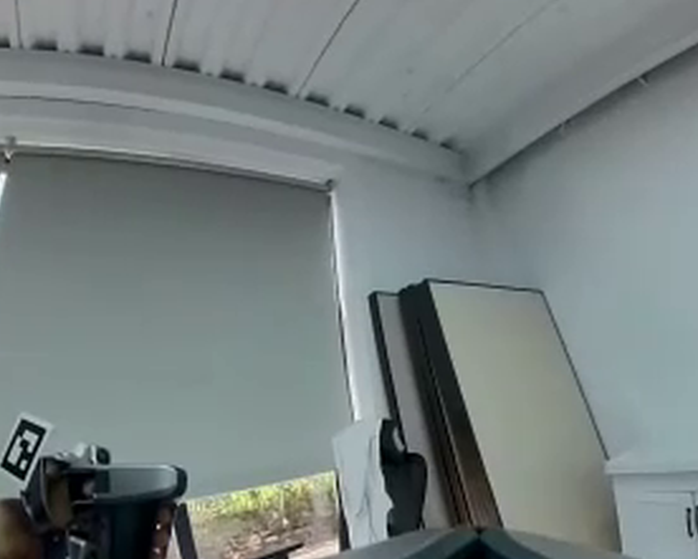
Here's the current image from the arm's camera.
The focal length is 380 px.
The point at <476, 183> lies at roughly 282 cm from the camera.
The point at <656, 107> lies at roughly 161 cm from the camera.
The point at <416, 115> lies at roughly 241 cm from the camera.
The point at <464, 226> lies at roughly 267 cm from the camera.
